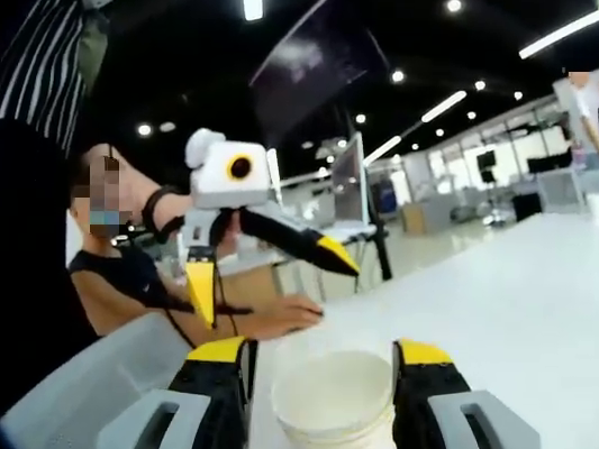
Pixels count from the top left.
Prompt: The surface at (362, 220) or the surface at (444, 310): which one is farther away from the camera? Tell me briefly.
Response: The surface at (362, 220) is the more distant one.

Prompt: Give an estimate of the distance between the surface at (362, 220) and the surface at (444, 310). (Unit: centimetres) Tell me briefly.
Response: I get 30.4cm.

Prompt: Let me know the depth of the surface at (474, 383). (Unit: centimetres) Tell me briefly.
Response: It's 15.8cm away.

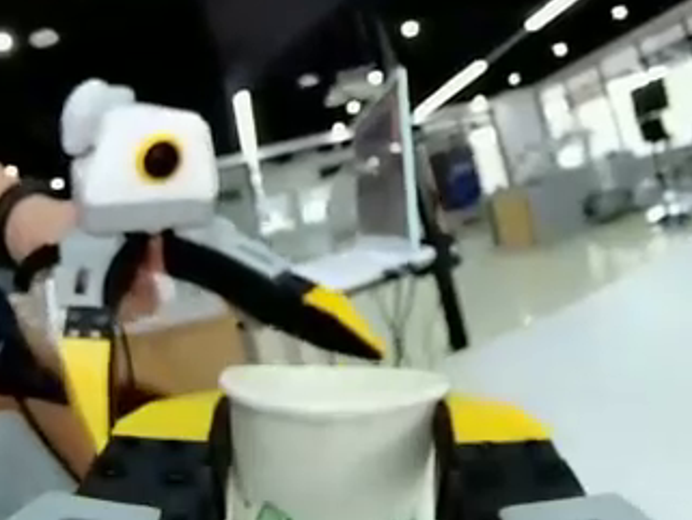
Prompt: The surface at (568, 33) or the surface at (218, 22): which one is farther away from the camera? Tell me briefly.
Response: The surface at (568, 33) is the more distant one.

Prompt: Give an estimate of the distance between the surface at (669, 9) and the surface at (218, 22). (Unit: centimetres) Tell me briefly.
Response: I get 579.9cm.

Prompt: Let me know the depth of the surface at (246, 456). (Unit: centimetres) Tell me briefly.
Response: It's 10.1cm away.

